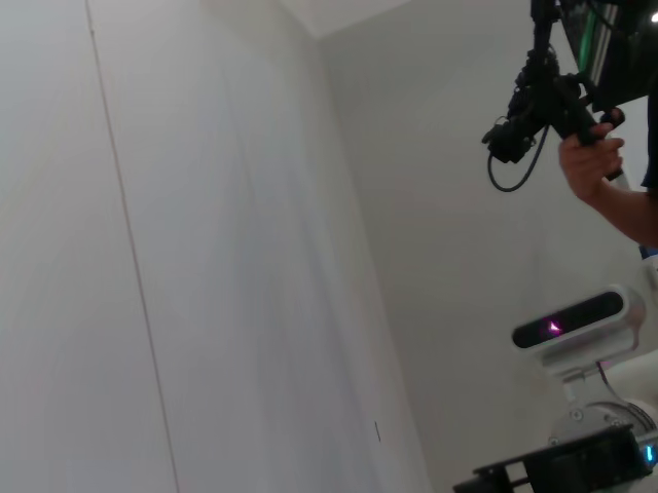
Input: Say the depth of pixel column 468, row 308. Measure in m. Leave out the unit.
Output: 1.675
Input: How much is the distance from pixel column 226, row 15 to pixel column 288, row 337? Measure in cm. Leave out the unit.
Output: 64.3
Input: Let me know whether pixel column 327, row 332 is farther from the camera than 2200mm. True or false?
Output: False
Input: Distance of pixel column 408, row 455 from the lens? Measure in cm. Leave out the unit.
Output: 154.6
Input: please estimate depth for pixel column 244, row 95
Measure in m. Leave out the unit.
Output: 1.196
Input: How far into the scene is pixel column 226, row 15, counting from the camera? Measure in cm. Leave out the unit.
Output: 123.2
